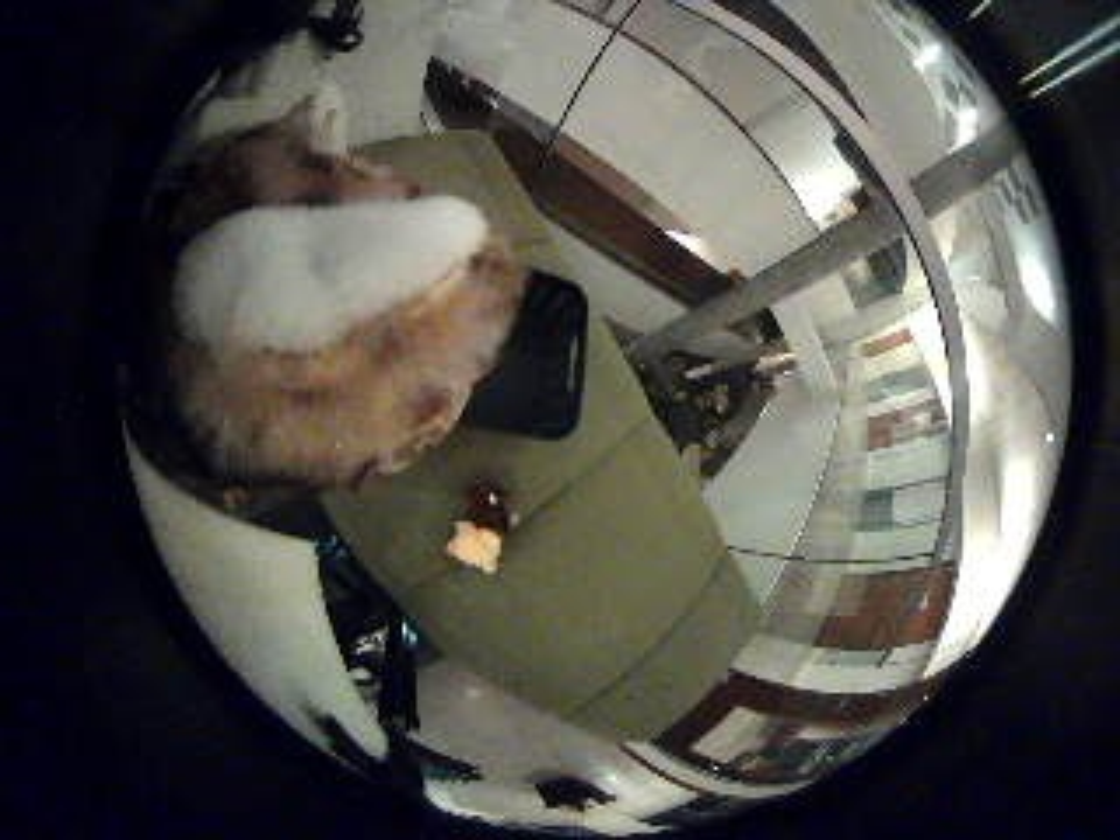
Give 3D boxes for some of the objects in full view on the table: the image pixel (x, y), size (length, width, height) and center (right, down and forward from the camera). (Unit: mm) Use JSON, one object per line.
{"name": "small brown orange object", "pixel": [474, 544], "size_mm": [87, 82, 87], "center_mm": [-153, 226, 464]}

